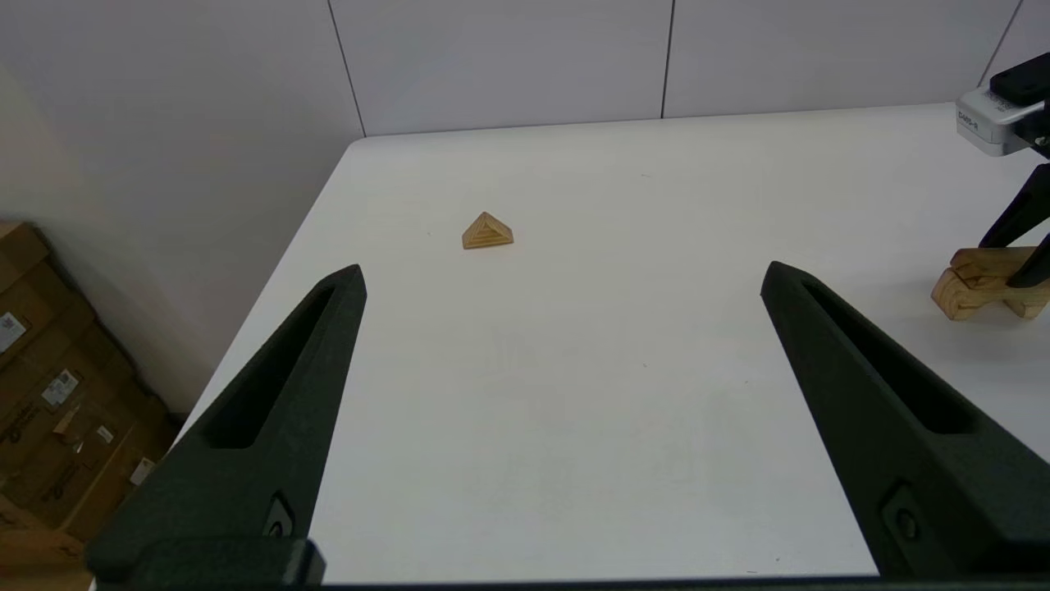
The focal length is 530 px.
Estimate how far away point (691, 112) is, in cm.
70.0
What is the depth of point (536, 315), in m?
0.427
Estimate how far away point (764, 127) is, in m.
0.670
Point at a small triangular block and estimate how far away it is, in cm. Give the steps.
Location: (486, 232)
Edges: (464, 232), (506, 226)
Size in the image = √((506 − 464)² + (232 − 226)²) = 42 px
Actual size ≈ 4.0 cm
Distance = focal length × actual size / size in the image = 530 × 4.0 / 42 = 50.5 cm
